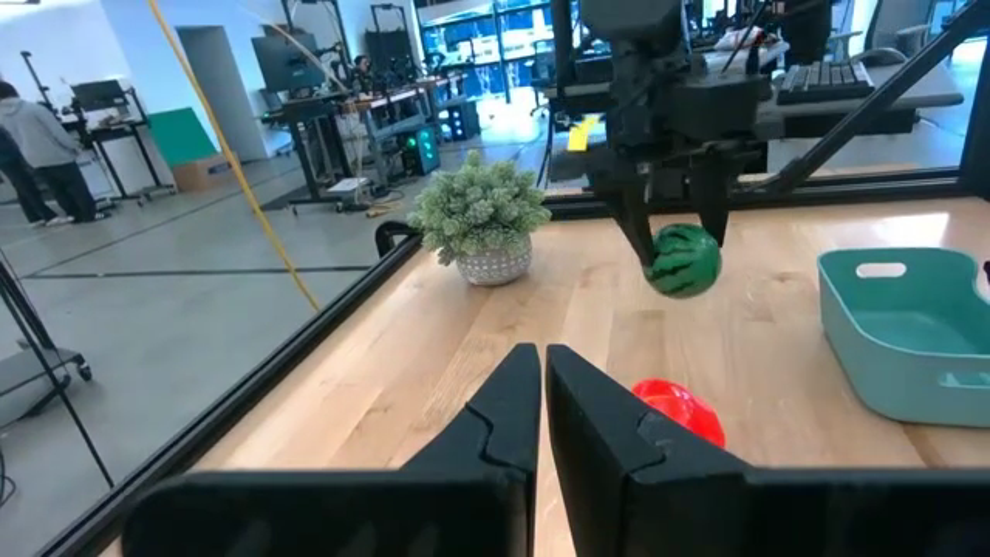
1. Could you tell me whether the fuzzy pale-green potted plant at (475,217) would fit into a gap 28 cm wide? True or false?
true
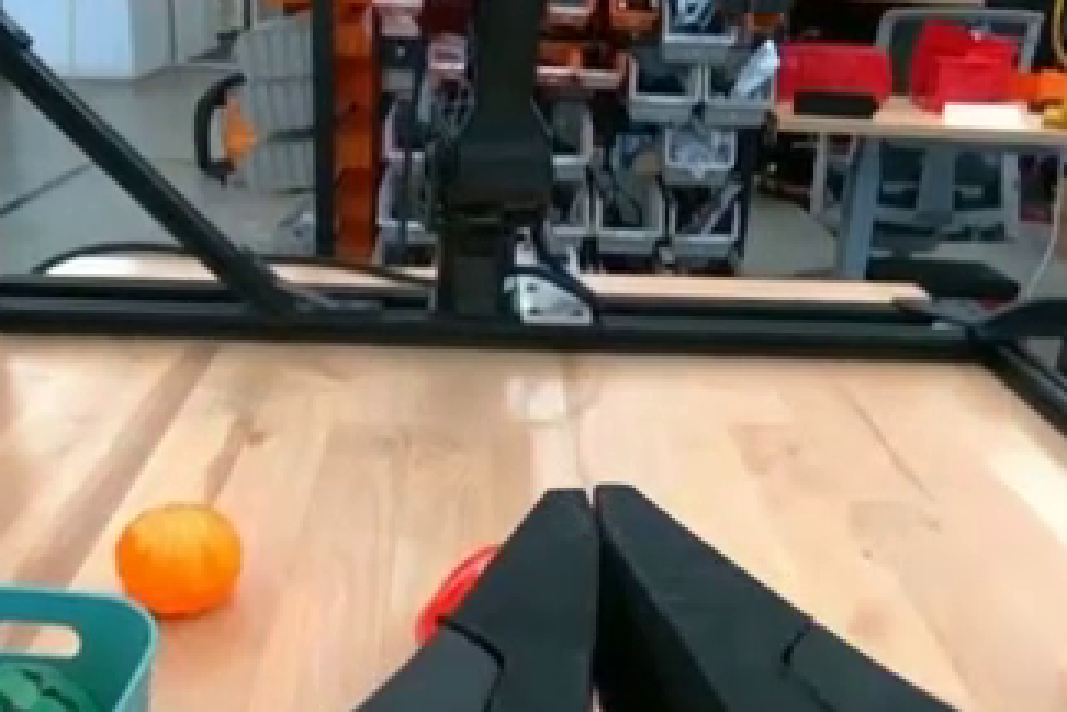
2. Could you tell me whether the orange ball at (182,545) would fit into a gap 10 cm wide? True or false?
true
